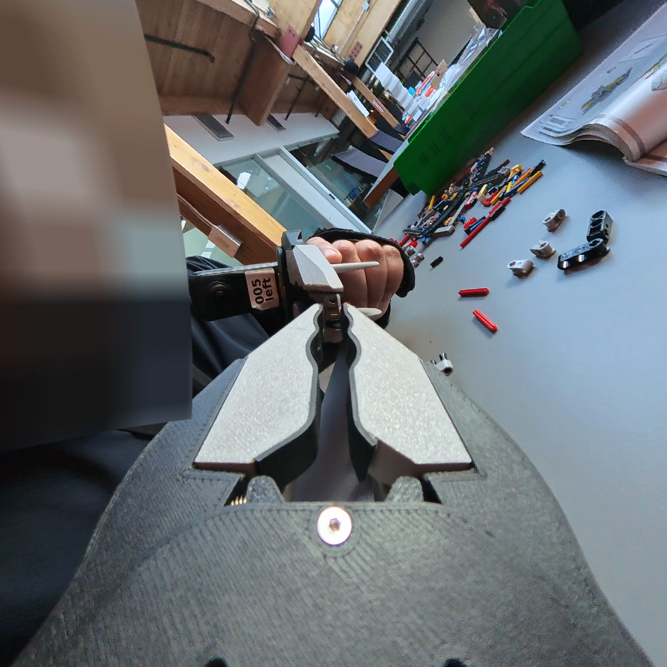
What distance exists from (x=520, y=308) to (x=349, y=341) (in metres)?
0.142

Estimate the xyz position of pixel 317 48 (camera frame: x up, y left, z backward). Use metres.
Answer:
(4.750, 0.270, -4.669)

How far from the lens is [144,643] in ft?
0.124

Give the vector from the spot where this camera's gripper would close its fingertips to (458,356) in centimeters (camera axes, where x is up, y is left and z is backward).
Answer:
(-3.1, -9.1, -5.0)

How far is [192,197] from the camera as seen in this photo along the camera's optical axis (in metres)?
1.049

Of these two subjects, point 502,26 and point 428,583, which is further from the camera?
point 502,26

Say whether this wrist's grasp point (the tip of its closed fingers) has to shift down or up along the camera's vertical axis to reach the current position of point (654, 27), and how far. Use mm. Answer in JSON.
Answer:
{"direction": "up", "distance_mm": 284}

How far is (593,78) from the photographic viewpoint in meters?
0.310

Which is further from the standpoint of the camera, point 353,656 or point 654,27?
point 654,27

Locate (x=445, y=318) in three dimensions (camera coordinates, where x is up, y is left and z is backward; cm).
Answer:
(1.3, -10.0, -24.8)

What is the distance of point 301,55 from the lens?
4.142 meters

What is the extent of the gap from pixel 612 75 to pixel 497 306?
11.65 inches

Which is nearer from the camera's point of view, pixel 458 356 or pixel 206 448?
pixel 206 448

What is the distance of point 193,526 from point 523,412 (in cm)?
14.9

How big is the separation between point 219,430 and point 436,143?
0.604 metres

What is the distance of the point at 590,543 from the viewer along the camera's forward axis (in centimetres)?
9.3

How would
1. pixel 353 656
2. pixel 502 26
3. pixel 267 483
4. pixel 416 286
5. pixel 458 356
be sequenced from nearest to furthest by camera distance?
pixel 353 656 → pixel 267 483 → pixel 458 356 → pixel 416 286 → pixel 502 26

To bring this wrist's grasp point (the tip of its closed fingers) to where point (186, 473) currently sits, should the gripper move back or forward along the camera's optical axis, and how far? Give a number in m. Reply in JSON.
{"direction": "back", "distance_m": 0.091}

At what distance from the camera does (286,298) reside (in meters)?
0.241

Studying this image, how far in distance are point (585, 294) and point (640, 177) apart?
9.4 centimetres

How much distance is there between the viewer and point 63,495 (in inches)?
8.54

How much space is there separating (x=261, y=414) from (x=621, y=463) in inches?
4.97

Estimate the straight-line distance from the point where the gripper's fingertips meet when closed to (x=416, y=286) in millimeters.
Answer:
225

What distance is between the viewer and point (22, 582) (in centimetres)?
17.8

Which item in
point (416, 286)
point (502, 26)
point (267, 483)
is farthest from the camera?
point (502, 26)

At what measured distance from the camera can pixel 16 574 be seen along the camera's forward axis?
17.9 centimetres

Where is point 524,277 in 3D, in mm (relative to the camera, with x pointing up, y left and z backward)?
(40, -137, -201)
